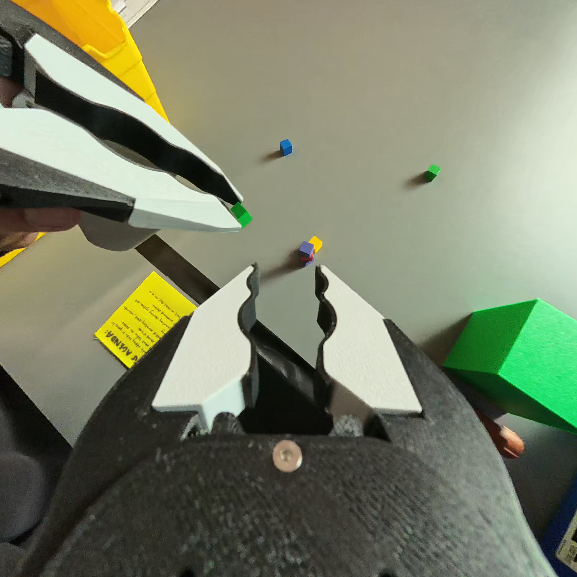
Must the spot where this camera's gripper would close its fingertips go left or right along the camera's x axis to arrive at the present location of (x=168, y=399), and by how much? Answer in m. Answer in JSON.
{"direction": "left", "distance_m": 0.032}

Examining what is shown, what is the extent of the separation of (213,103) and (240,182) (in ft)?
0.38

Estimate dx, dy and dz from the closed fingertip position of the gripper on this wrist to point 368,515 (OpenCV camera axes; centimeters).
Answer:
(1.4, 5.4, -11.0)

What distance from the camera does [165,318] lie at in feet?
0.75

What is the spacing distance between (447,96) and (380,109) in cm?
7.9

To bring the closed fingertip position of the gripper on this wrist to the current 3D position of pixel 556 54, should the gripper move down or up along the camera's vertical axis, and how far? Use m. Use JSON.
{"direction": "up", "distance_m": 0.261}

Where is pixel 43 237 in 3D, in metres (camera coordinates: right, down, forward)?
(-0.255, -0.053, 0.252)

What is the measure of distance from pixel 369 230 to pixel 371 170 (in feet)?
0.23

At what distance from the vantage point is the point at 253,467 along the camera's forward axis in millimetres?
48

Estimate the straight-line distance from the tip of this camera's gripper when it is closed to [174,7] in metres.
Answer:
0.43

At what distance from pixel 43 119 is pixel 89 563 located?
0.12 m

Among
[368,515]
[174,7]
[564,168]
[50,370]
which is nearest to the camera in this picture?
[368,515]

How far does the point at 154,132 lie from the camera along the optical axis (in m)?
0.12

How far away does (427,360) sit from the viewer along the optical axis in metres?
0.08

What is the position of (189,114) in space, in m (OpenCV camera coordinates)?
(-0.116, -0.203, 0.283)

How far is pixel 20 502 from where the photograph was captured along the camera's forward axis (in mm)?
192

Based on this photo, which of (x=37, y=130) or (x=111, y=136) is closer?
(x=37, y=130)

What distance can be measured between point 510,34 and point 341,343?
1.528ft

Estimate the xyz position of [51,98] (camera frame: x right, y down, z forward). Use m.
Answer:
(-0.092, -0.074, 0.094)

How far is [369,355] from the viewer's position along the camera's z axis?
7.7 cm

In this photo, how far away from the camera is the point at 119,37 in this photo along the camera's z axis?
199 millimetres

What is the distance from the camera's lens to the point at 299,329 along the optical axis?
0.728 feet

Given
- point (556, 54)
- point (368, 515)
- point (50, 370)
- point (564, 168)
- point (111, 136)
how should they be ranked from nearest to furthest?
point (368, 515) → point (111, 136) → point (50, 370) → point (564, 168) → point (556, 54)

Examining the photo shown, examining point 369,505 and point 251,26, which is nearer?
point 369,505

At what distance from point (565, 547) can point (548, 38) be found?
1.669ft

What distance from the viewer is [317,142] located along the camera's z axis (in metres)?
0.27

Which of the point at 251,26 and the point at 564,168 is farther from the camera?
the point at 251,26
